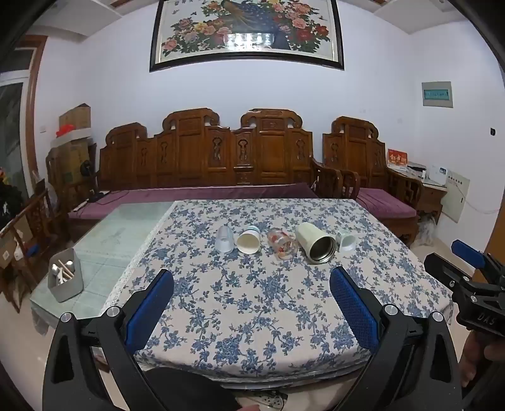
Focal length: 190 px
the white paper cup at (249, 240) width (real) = 0.083 meters.
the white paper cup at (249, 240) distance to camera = 0.574 meters.
